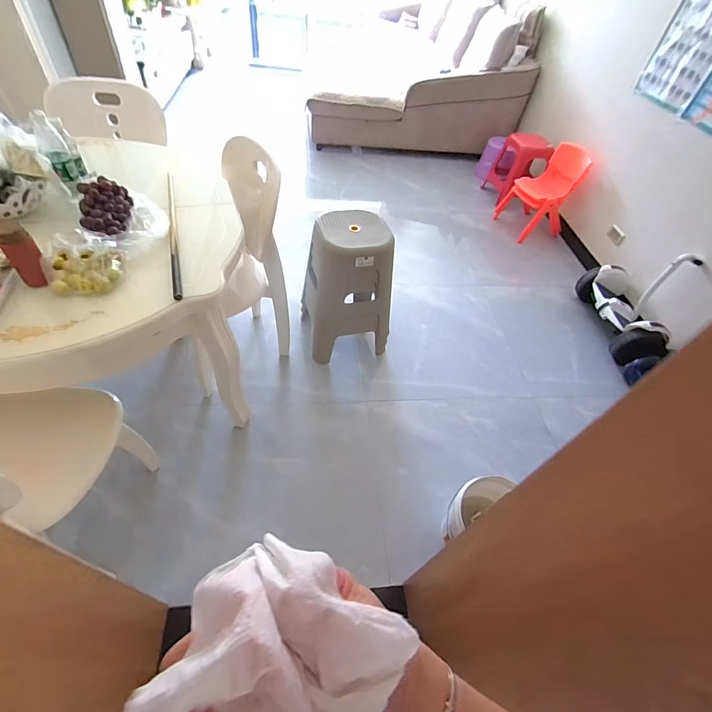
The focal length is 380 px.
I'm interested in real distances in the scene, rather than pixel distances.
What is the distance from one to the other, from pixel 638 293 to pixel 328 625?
271.6cm

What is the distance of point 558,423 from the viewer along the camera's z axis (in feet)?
5.395

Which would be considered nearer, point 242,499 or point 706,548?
point 706,548

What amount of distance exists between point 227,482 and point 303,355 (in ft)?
2.258

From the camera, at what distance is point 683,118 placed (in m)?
2.043

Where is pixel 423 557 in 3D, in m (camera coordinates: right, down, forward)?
(0.237, 0.708, 1.339)

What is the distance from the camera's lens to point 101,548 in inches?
46.43

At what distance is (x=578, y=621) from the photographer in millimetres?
536

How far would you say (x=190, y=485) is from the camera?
1.378 metres

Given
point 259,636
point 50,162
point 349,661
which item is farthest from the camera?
point 50,162

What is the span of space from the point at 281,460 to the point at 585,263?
2.291 m

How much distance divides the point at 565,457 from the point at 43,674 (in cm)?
83.0

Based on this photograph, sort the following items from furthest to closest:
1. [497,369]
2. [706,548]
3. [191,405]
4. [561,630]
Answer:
[497,369] → [191,405] → [561,630] → [706,548]

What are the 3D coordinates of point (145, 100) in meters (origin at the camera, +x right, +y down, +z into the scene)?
(-0.825, -1.001, 1.493)

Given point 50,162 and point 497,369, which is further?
point 497,369

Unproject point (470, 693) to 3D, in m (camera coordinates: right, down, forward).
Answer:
(0.097, 0.284, 0.321)

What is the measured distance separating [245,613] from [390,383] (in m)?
1.549

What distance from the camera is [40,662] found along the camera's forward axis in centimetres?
56.6

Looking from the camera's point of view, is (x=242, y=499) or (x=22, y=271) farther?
(x=242, y=499)

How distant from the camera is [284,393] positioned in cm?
183.6

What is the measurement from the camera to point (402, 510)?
56.19 inches

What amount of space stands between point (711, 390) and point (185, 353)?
1.657 meters

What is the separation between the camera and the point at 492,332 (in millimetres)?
2012
